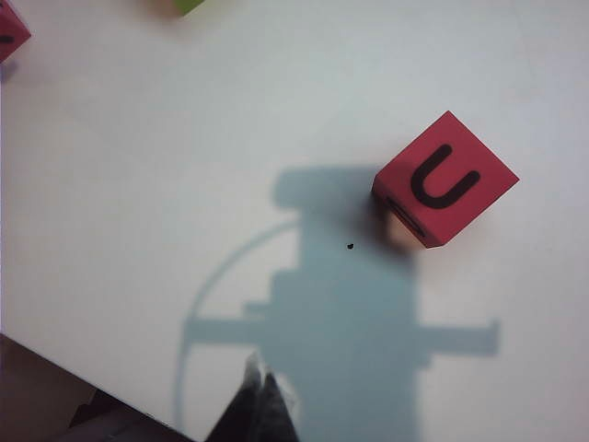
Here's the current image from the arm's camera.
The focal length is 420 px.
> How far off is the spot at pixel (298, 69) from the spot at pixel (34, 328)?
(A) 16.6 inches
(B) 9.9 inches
B
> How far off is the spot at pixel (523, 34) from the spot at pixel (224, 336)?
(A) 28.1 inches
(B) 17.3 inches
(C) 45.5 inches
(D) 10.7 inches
D
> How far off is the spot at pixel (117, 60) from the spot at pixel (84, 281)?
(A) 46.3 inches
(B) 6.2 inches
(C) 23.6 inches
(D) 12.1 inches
B
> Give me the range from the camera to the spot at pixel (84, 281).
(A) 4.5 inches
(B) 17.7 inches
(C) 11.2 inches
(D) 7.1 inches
C
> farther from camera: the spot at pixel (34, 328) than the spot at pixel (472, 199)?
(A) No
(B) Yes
B
